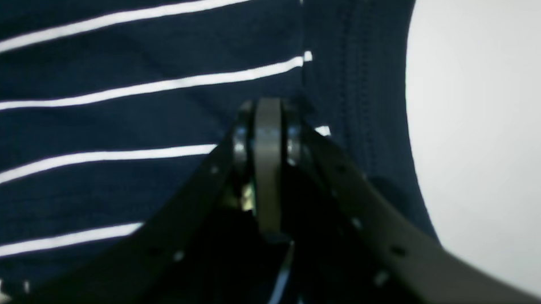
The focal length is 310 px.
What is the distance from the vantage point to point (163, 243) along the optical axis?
63 millimetres

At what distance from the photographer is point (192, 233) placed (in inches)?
2.57

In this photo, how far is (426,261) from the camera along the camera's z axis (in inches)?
2.19

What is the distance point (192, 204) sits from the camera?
0.07m

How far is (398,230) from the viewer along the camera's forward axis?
64mm
